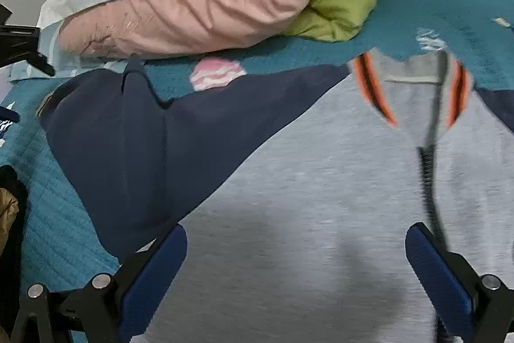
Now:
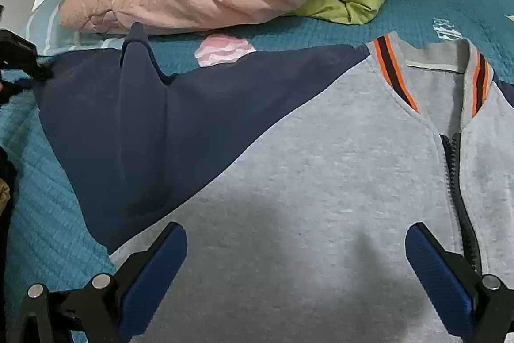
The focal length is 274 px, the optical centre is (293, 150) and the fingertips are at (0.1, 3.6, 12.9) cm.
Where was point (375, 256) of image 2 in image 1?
[351, 262]
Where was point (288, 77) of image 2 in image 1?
[275, 99]
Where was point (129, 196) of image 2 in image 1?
[134, 213]
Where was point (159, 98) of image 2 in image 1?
[158, 123]
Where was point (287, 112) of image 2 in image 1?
[274, 132]
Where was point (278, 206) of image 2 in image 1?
[266, 219]
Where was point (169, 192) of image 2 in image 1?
[169, 209]
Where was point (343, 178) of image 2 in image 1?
[324, 192]
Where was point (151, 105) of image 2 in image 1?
[150, 130]
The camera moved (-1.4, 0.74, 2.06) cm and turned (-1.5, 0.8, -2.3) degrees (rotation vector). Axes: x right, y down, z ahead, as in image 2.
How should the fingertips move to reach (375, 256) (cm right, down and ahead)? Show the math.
Match in image 1: (351, 262)
Lens distortion: too large to triangulate
Estimated depth: about 13.5 cm
Right of the camera: about 4.4 cm
Down from the camera: about 5.7 cm
Offset = (right, down, depth) - fingertips = (4.4, 5.7, 13.5) - (0.1, 3.6, 12.9) = (4.3, 2.1, 0.6) cm
Would the fingertips close on that exact spot? no
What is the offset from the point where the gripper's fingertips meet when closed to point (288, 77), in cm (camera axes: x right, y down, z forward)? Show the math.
Match in image 1: (275, 99)
Lens distortion: small
Without the rotation = (275, 99) rotated by (1.5, -0.8, 2.3) degrees = (273, 91)
Parallax in x = 273 - 288 = -15 px
Pixels from centre = 273 - 293 = -20 px
Depth = (focal length * move right - pixels from centre * move ahead) / parallax = (274 * (-1.4) - (-20) * 2.06) / (-15) = (-383.6 - (-41.2)) / (-15) = -342.4 / (-15) = 22.8 cm
Right of the camera = (x - centre x) * depth / focal length = (288 - 293) * 22.8 / 274 = -0.4 cm
Down from the camera = (y - centre y) * depth / focal length = (77 - 150) * 22.8 / 274 = -6.1 cm
Offset = (right, down, depth) - fingertips = (-0.4, -6.1, 22.8) - (0.1, 3.6, 12.9) = (-0.5, -9.7, 9.9) cm
Would the fingertips close on that exact spot? no
